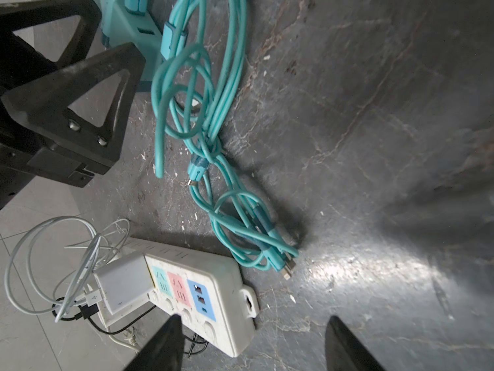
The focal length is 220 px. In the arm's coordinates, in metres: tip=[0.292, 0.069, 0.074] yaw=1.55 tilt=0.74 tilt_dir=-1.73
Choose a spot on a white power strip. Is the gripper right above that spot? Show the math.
White power strip: pixel (201, 291)
Spot straight below the gripper: (321, 253)
Gap right in the image: about -0.093 m
Gap up in the image: about -0.064 m
Image right, in the arm's axes = (cos(yaw), sin(yaw)) = (cos(1.55), sin(1.55)) = (0.021, 1.000)
Image up, in the arm's axes = (-sin(yaw), cos(yaw)) = (-1.000, 0.021)
Move = gap right * image right + gap up * image up = -0.093 * (0.021, 1.000) + (-0.064) * (-1.000, 0.021) = (0.062, -0.094) m
New position = tip + move = (0.292, 0.069) + (0.062, -0.094) = (0.354, -0.025) m
Length of the move = sqrt(0.062^2 + (-0.094)^2) = 0.113 m
Lined up (within 0.02 m)? 0.113 >= 0.02, so no
